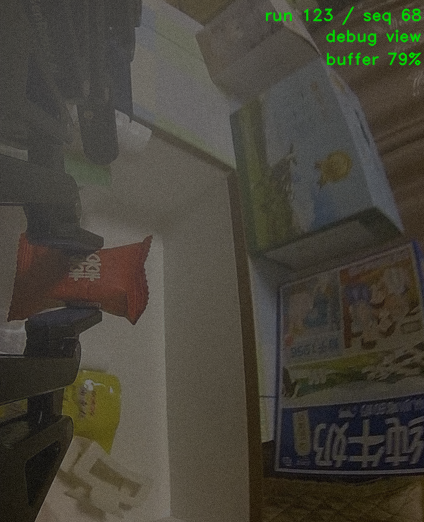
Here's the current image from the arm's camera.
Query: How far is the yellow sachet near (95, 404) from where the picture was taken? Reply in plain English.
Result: The distance from the camera to the yellow sachet near (95, 404) is 0.260 meters.
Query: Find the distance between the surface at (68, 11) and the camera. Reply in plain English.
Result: The estimated depth of the surface at (68, 11) from the camera is 0.093 meters.
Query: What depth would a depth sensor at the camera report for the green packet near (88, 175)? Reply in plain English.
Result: The depth at the green packet near (88, 175) is 0.288 meters.
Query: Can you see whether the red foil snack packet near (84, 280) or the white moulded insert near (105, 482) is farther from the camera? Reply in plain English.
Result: Checking the red foil snack packet near (84, 280) against the white moulded insert near (105, 482), the farther from the camera turns out to be the white moulded insert.
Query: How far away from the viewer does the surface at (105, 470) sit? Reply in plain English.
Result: Measured from the camera, the surface at (105, 470) is 0.248 meters away.
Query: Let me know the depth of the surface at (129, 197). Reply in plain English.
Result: The depth at the surface at (129, 197) is 0.374 meters.
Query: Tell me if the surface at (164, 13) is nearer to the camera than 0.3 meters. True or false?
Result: False.
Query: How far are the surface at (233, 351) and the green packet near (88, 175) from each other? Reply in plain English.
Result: The real-world distance between the surface at (233, 351) and the green packet near (88, 175) is approximately 0.194 meters.
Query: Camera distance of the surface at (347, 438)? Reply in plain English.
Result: The depth at the surface at (347, 438) is 0.369 meters.
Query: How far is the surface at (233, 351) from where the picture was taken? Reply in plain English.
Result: The distance from the camera to the surface at (233, 351) is 0.292 meters.
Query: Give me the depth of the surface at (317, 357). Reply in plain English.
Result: The image puts the surface at (317, 357) at a depth of 0.447 meters.
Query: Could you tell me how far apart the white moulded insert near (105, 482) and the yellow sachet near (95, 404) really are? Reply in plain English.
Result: Going straight from the white moulded insert near (105, 482) to the yellow sachet near (95, 404) covers 0.071 meters.
